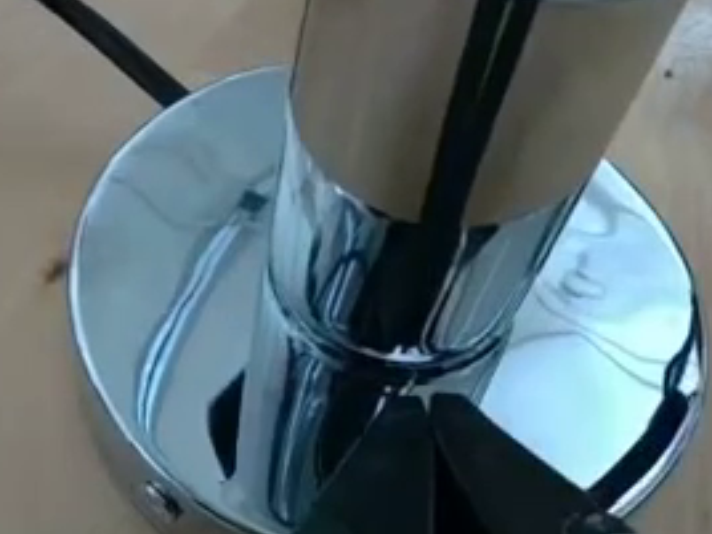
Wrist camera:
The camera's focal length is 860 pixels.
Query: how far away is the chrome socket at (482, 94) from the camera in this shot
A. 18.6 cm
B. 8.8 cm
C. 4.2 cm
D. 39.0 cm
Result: B
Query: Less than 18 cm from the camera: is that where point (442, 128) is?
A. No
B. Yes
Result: B
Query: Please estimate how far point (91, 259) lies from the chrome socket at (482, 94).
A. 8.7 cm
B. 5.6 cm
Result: A
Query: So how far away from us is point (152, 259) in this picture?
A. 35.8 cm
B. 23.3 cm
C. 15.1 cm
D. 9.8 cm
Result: C
